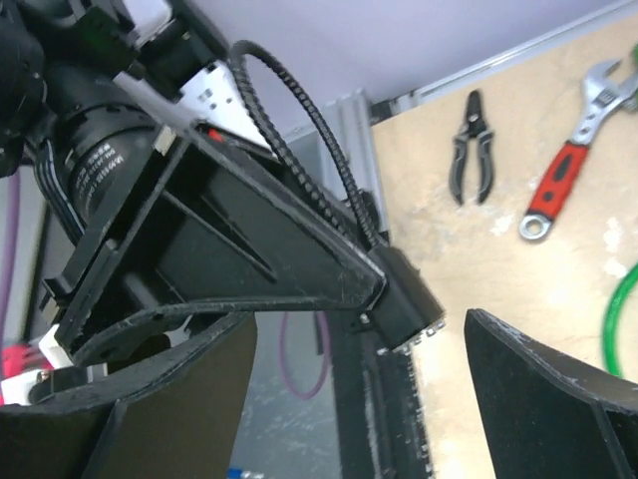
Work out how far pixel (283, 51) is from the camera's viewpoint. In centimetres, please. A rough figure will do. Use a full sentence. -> Pixel (283, 51) sits 64 cm from the camera.
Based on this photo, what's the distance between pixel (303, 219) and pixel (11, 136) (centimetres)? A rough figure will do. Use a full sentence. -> A string stretched from pixel (303, 219) to pixel (11, 136) would measure 14 cm.
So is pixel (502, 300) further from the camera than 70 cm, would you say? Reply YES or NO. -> NO
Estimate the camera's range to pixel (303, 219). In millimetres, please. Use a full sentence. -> The depth of pixel (303, 219) is 140 mm.
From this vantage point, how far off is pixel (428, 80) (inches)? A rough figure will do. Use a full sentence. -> Measured from the camera, pixel (428, 80) is 27 in away.
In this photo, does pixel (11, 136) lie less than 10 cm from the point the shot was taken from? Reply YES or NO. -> NO
